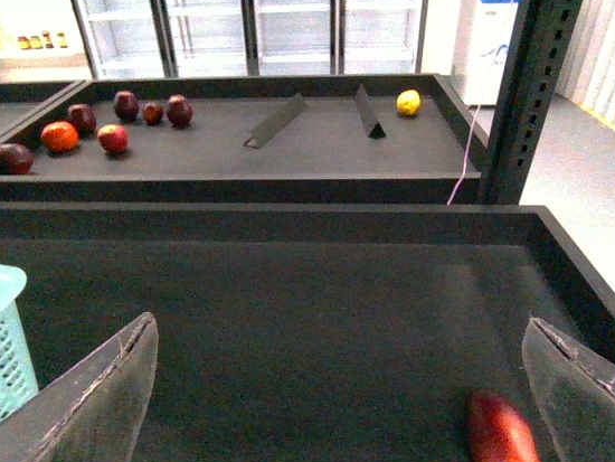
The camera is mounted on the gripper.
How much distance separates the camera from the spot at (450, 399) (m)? 0.542 meters.
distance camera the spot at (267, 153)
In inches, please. It's 44.8 inches away.
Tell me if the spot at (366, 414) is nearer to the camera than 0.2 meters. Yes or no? No
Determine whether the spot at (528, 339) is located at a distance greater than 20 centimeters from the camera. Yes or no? No
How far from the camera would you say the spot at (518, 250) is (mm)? About 802 millimeters.
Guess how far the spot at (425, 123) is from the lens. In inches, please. About 51.5 inches from the camera.
